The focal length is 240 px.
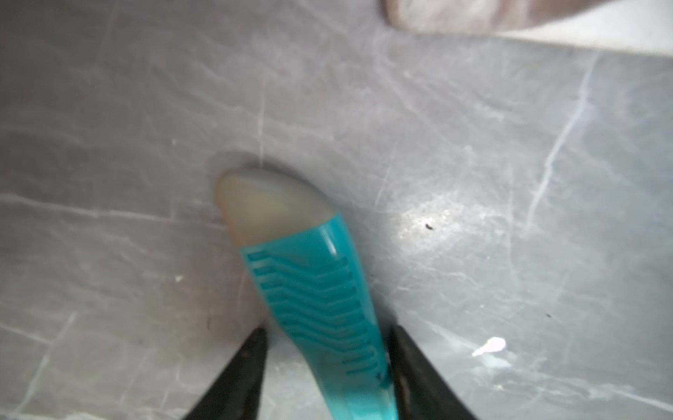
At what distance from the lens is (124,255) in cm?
8.2

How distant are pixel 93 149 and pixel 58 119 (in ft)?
0.038

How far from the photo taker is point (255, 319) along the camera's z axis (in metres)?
0.091

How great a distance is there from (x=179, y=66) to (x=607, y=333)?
7.14 inches

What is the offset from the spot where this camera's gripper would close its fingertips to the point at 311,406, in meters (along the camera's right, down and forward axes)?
(-0.008, 0.034, 0.010)

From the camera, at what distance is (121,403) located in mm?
104

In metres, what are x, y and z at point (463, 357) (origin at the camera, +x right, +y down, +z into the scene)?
(0.056, 0.060, 0.099)

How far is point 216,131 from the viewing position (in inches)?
2.85

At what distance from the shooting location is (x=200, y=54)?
0.218 ft

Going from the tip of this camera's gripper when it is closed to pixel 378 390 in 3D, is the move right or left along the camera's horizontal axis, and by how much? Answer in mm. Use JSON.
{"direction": "right", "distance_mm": 18}

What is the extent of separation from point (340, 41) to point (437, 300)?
90 millimetres

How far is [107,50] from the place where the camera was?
6.6 cm

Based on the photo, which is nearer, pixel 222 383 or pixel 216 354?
pixel 222 383

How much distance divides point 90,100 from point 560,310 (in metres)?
0.177

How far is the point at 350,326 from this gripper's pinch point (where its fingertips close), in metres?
0.022

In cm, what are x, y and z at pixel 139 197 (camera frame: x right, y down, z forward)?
(-6.2, -0.3, 7.7)

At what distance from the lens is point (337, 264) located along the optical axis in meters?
0.072

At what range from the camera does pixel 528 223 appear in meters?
0.082

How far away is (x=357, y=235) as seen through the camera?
0.083 metres

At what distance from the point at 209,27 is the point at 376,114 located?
0.052m

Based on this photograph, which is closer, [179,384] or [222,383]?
[222,383]

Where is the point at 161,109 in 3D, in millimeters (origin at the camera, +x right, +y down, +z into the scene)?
(-51, -27, 70)

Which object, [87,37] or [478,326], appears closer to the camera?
[87,37]

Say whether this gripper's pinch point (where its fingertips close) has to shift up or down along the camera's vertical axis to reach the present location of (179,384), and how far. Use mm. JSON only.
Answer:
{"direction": "down", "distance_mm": 21}
